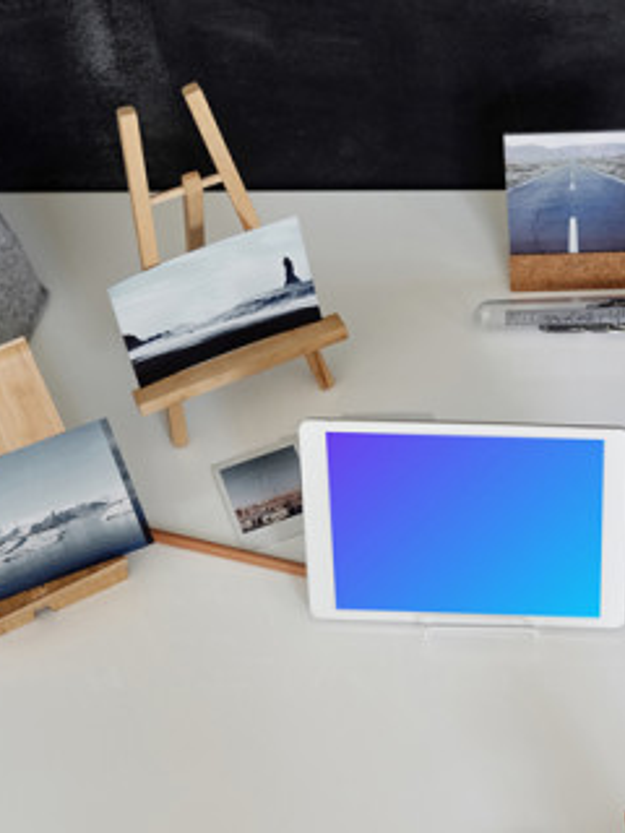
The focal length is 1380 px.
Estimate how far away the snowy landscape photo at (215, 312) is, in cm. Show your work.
Endpoints: (121, 337), (310, 266)
Actual span ≈ 18.1 cm
Apparent span = √((310 − 121)² + (337 − 266)²) = 202 px
Depth = focal length × actual span ÷ apparent span = 1380 × 18.1 ÷ 202 = 123.7 cm
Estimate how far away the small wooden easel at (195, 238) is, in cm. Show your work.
Endpoints: (197, 83), (318, 385)
Actual span ≈ 29.7 cm
Apparent span = √((318 − 197)² + (385 − 83)²) = 325 px
Depth = focal length × actual span ÷ apparent span = 1380 × 29.7 ÷ 325 = 126.1 cm
